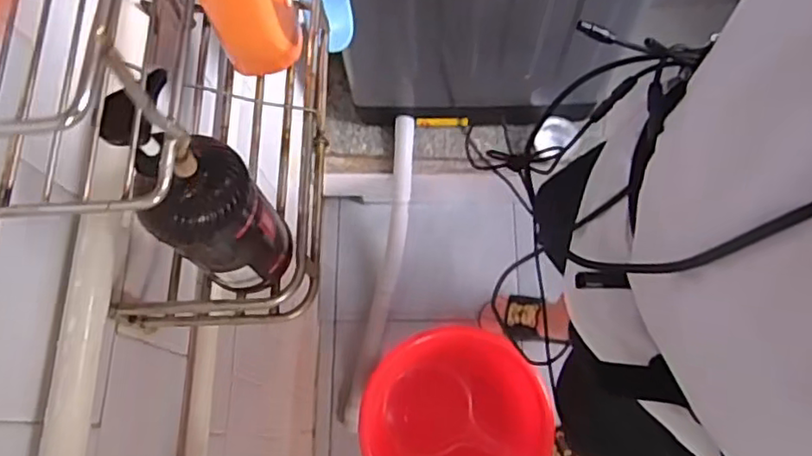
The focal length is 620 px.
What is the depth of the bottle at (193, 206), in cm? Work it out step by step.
Edges: (102, 129), (292, 256)
True span ~ 15.2 cm
Span in the image = sqrt((292 - 102)**2 + (256 - 129)**2) = 229 px
Distance = focal length * true span / span in the image = 620 * 15.2 / 229 = 41.2 cm
